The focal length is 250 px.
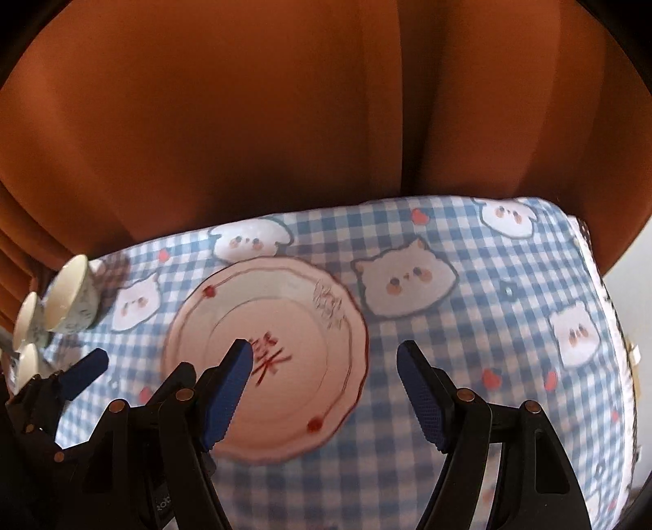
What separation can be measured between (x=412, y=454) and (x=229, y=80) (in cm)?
34.6

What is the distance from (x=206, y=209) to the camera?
0.295m

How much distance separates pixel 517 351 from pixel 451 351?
7.5 cm

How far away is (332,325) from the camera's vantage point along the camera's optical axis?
0.661 feet

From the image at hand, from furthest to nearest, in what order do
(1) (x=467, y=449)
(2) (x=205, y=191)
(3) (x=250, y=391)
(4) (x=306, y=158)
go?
(2) (x=205, y=191)
(4) (x=306, y=158)
(3) (x=250, y=391)
(1) (x=467, y=449)

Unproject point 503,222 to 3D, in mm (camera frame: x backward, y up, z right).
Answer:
(-256, 73, 230)

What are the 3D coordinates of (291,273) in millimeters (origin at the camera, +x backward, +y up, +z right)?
(-223, 6, -29)

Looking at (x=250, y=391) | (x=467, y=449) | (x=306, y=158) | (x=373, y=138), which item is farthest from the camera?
(x=306, y=158)

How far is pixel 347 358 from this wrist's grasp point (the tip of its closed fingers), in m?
0.056

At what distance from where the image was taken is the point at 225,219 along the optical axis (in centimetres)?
31.1

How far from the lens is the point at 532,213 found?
252 millimetres

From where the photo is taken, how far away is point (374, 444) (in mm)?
163

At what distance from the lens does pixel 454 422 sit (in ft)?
0.204

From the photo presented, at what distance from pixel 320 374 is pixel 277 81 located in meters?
0.250

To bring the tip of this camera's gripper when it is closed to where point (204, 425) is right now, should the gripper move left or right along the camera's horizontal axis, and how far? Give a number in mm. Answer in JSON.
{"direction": "left", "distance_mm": 37}

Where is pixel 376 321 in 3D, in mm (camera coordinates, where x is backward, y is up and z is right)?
(-222, -38, 48)

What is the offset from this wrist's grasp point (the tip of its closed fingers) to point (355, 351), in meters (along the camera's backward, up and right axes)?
(-0.048, -0.016, 0.022)

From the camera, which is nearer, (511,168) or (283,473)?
(283,473)

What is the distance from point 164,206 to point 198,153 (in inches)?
4.05

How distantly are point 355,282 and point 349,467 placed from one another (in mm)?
171

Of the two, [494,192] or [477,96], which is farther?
[494,192]

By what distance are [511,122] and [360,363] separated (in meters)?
0.314

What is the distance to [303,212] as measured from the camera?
0.290 metres

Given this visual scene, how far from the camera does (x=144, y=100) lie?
14.7cm

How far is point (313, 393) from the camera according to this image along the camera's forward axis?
0.605 feet

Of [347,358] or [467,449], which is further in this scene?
[347,358]

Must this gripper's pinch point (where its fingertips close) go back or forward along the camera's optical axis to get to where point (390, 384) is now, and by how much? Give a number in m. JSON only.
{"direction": "forward", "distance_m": 0.060}
